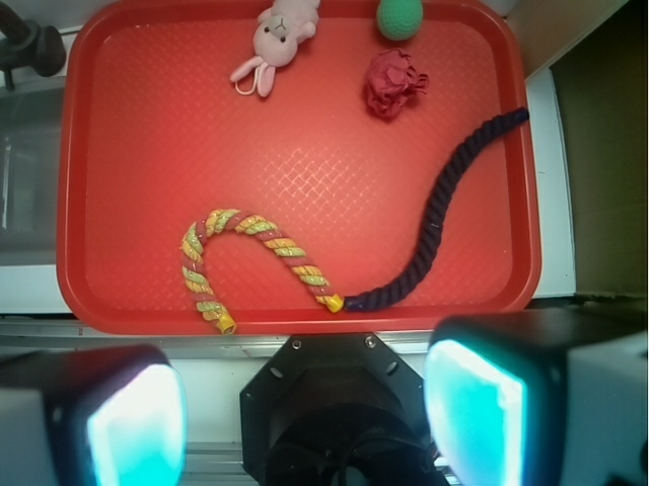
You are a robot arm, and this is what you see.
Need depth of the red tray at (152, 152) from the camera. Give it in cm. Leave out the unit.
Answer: 27.9
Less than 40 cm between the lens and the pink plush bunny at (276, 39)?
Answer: Yes.
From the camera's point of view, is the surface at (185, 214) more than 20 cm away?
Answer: Yes.
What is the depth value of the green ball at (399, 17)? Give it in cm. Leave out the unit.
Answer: 26.5
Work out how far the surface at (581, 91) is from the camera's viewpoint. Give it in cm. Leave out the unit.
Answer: 27.0
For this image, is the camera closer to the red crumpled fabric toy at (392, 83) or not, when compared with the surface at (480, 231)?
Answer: Yes.
